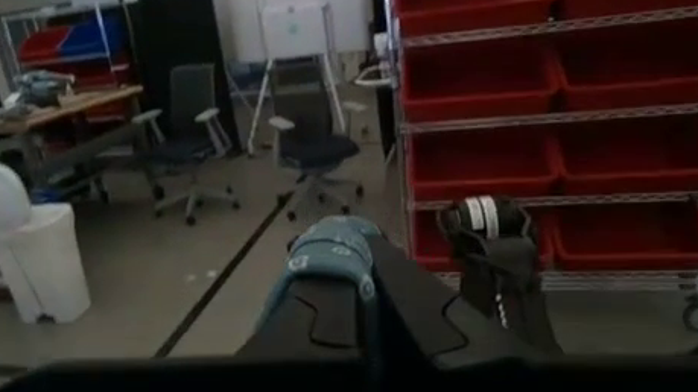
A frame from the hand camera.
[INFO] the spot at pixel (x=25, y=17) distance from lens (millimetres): 4901
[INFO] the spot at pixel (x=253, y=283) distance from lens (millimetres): 2912
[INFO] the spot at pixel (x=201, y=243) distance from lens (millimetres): 3479
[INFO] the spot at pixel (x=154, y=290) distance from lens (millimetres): 2945
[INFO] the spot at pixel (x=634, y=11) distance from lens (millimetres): 1432
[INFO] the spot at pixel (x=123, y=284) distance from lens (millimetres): 3033
